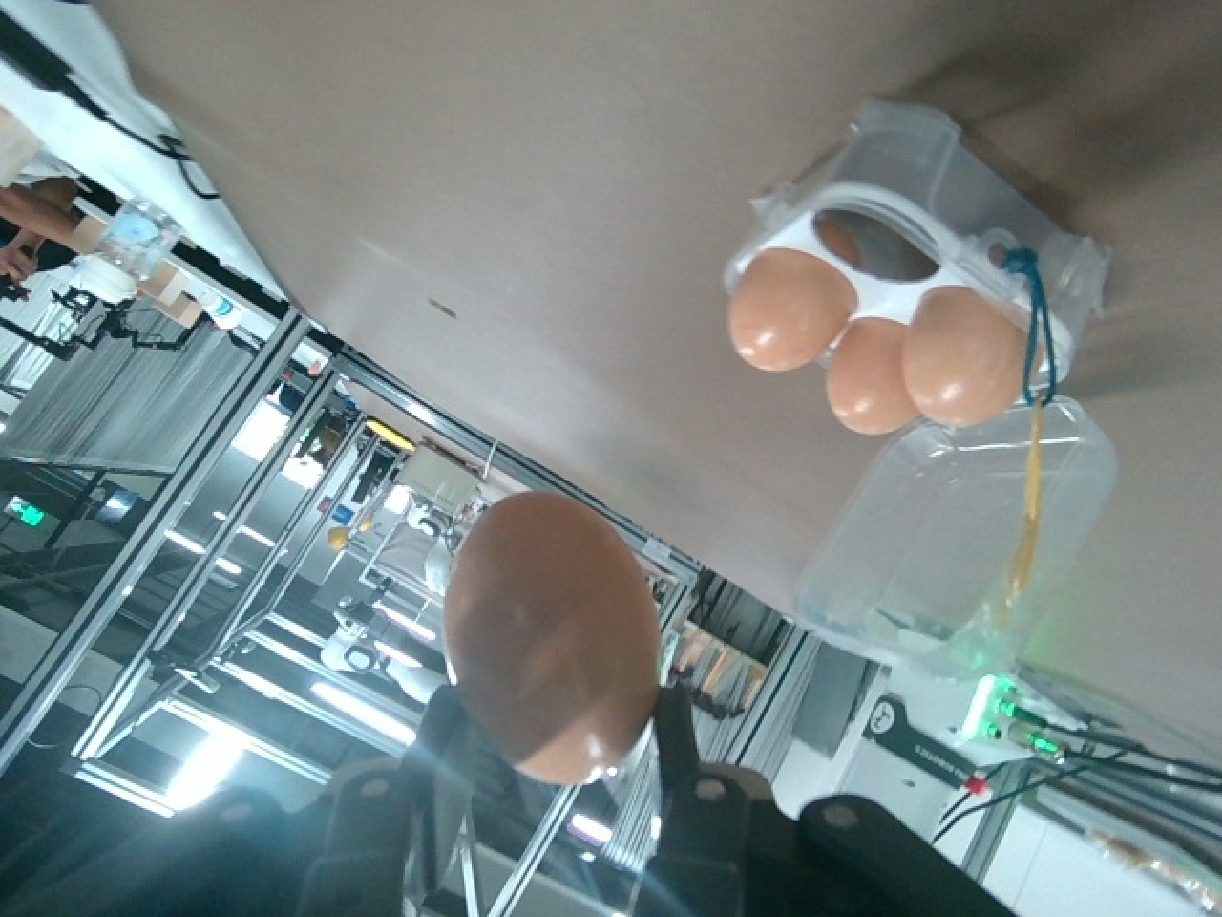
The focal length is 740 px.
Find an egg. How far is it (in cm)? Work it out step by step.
Position in the image: (552, 633)
Endpoints: (552, 493), (552, 780)
Size in pixels = 780 - 493 = 287 px
True size ~ 6.0 cm
Distance = focal length * true size / size in pixels = 740 * 6.0 / 287 = 15.5 cm
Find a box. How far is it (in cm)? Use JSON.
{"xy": [921, 157], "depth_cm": 21.3}
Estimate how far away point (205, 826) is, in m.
0.103
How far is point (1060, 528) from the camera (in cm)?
21.7
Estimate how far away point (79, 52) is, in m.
0.616
